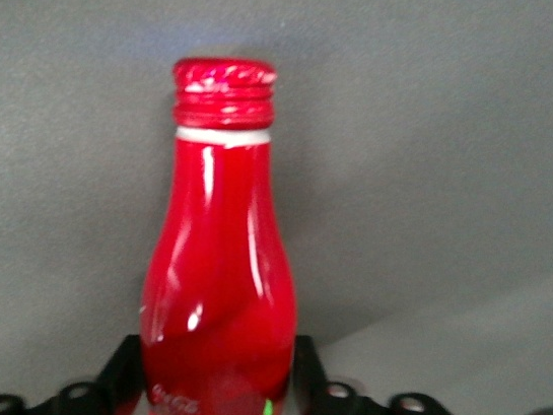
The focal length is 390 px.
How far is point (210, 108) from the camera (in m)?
0.109
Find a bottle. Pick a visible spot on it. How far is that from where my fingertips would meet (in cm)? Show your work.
Where the fingertips would meet: pixel (213, 353), depth ≈ 15.5 cm
Bottle: pixel (218, 309), depth ≈ 11.6 cm
Forward = object depth - fingertip depth = 11.6 - 15.5 = -3.9 cm
Right of the fingertips ≈ 0.4 cm
Down from the fingertips ≈ -2.6 cm
Distance = √(forward² + right² + down²) = √((-3.9)² + 0.4² + (-2.6)²) = 4.7 cm
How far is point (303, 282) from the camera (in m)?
0.155
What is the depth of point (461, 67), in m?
0.133
